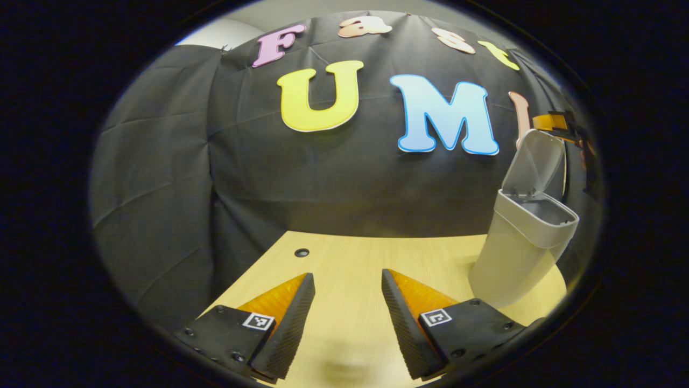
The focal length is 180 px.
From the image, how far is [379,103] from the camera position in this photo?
18.76 inches

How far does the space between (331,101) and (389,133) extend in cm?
23.7

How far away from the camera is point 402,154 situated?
20.48 inches

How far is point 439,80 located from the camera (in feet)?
1.260

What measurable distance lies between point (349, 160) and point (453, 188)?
38.4cm

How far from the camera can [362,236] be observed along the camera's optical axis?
2.205ft

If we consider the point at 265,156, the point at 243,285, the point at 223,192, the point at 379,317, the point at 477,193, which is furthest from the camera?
the point at 223,192

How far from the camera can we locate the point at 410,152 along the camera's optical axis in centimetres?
51.0

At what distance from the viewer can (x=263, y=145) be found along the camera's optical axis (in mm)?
625

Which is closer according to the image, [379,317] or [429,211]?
[379,317]

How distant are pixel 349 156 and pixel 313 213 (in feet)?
0.979

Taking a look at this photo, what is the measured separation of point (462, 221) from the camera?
54.9 centimetres

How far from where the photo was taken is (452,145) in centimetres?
45.9

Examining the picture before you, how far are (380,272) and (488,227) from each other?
511mm

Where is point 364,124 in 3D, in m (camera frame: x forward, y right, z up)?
(0.515, 0.066, 0.275)

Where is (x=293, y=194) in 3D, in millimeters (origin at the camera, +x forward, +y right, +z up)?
(675, -206, 21)

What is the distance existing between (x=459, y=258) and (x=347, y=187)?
510mm

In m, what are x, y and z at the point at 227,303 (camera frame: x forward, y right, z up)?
(0.314, -0.332, -0.338)

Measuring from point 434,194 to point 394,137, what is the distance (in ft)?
0.848

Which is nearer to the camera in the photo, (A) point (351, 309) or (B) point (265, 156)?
(A) point (351, 309)

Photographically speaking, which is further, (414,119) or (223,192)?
(223,192)

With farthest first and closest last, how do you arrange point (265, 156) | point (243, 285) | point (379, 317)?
point (265, 156)
point (243, 285)
point (379, 317)

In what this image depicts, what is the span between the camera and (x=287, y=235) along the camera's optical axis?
2.355ft
